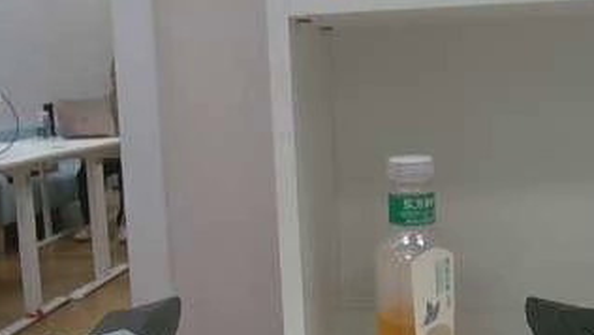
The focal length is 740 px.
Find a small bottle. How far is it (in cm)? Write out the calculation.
Location: (416, 271)
Edges: (376, 266), (453, 265)
Size in pixels = sqrt((453 - 376)^2 + (266 - 265)^2) = 77 px
Actual size ≈ 6.6 cm
Depth = focal length * actual size / size in pixels = 740 * 6.6 / 77 = 63.4 cm
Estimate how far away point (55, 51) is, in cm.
587.1
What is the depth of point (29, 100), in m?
5.467
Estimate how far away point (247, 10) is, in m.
0.870
